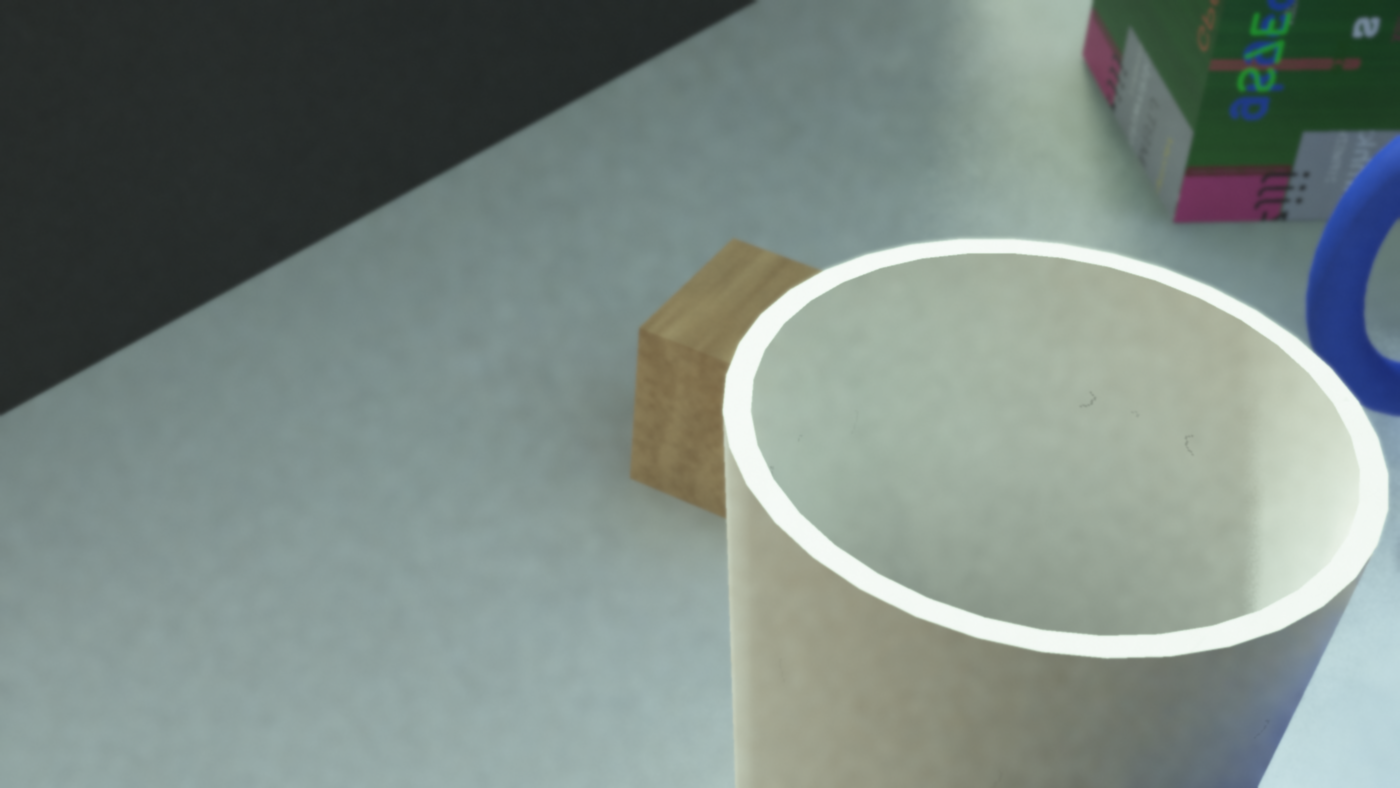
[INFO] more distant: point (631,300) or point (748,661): Point (631,300).
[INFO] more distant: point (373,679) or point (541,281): Point (541,281).
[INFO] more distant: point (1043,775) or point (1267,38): Point (1267,38).
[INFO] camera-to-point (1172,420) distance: 273 mm.
